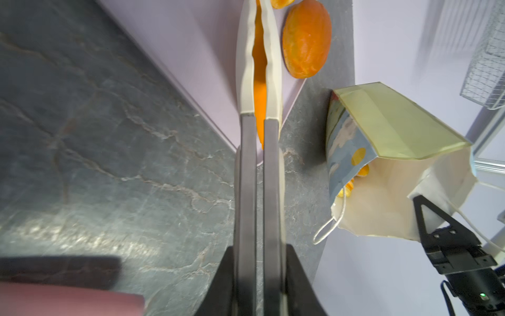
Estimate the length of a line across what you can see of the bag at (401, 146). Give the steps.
True span ~ 23.9 cm
Endpoints: (392, 236), (407, 98)
Apparent span = sqrt((407 - 392)**2 + (236 - 98)**2) = 139 px
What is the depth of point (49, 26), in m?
0.094
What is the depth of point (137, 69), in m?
0.127
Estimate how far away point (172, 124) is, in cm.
15.4
